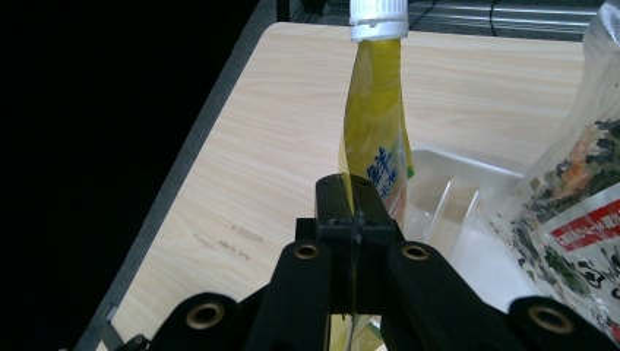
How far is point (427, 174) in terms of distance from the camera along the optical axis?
278 millimetres

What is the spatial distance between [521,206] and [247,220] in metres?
0.29

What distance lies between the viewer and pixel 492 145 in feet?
1.05

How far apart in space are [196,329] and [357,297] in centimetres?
4.2

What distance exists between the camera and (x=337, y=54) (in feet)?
1.42

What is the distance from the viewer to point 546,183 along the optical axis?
171 mm

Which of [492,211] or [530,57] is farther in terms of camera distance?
[530,57]

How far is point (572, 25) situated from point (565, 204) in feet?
3.38

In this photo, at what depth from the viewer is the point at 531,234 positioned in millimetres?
211

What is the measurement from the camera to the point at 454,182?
0.26m

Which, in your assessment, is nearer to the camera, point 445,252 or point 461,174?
point 461,174

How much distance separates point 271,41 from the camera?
49.4cm

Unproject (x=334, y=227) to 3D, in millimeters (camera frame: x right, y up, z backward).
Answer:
(6, -13, -81)

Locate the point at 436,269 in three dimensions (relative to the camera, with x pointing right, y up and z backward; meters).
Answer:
(0.026, -0.019, -0.065)

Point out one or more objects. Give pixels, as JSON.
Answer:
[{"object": "yellow bottle", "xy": [375, 138]}]

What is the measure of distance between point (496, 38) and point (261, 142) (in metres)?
0.31

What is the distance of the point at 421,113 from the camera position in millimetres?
360
